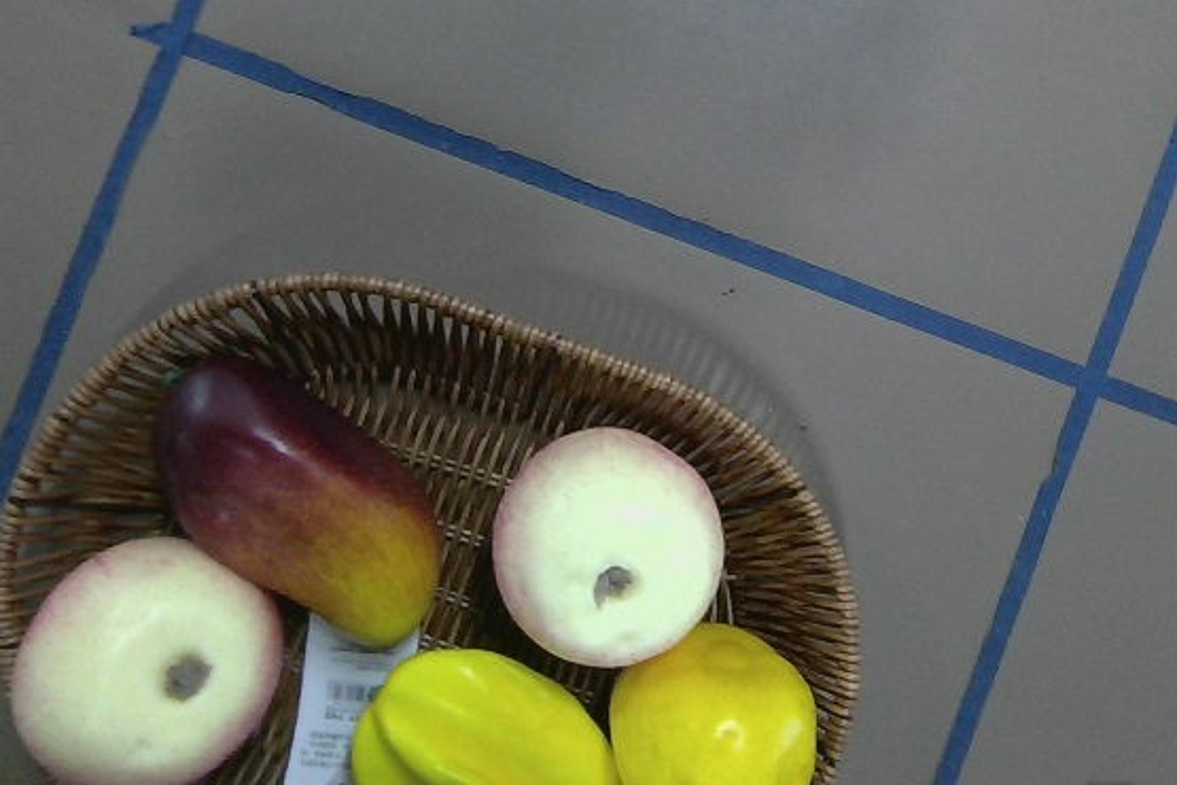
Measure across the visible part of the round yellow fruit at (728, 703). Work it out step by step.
Real size ~ 7.0 cm
Edges: (611, 703), (813, 703)
Size in pixels = 813 - 611 = 202 px
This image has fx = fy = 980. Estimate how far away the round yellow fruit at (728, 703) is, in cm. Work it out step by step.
Depth = focal length * real size / size in pixels = 980 * 7.0 / 202 = 34.0 cm
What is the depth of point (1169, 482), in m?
0.420
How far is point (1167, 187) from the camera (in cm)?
41.9
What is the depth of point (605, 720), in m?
0.383
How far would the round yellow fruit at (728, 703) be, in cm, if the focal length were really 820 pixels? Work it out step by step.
Depth = focal length * real size / size in pixels = 820 * 7.0 / 202 = 28.4 cm
